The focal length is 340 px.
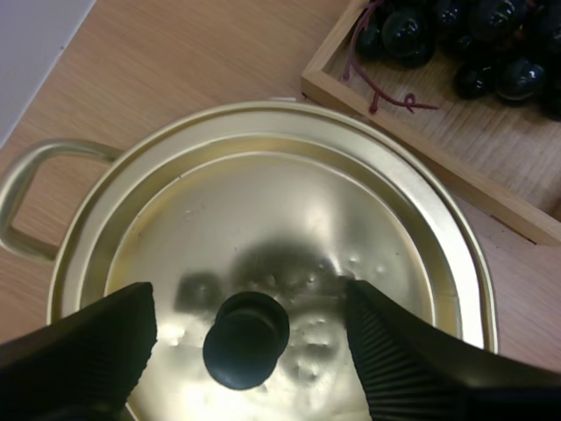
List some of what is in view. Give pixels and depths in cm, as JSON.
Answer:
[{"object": "lid", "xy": [263, 211], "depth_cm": 13.4}, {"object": "knob", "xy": [245, 340], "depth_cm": 10.3}]

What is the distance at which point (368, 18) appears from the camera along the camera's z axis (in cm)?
17.3

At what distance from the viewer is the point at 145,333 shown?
0.355 feet

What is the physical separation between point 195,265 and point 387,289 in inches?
2.95

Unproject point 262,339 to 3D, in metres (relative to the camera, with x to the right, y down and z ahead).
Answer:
(-0.007, 0.040, 0.103)

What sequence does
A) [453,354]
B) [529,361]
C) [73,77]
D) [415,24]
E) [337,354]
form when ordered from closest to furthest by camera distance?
[453,354]
[337,354]
[415,24]
[529,361]
[73,77]

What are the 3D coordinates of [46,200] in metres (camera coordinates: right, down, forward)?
(-0.156, -0.006, 0.218)

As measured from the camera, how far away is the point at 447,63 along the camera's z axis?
189 millimetres

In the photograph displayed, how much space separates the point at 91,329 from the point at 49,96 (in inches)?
8.08

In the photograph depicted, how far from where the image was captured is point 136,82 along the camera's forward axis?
215 mm

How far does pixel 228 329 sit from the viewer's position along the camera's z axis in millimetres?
103

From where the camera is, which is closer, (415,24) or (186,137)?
(186,137)

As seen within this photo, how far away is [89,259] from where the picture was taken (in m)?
0.137

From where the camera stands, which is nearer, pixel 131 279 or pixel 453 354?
pixel 453 354

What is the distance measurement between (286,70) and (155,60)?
0.084 m

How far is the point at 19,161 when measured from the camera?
0.121 m

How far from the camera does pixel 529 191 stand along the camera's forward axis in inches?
7.19

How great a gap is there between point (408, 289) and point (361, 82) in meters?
0.122
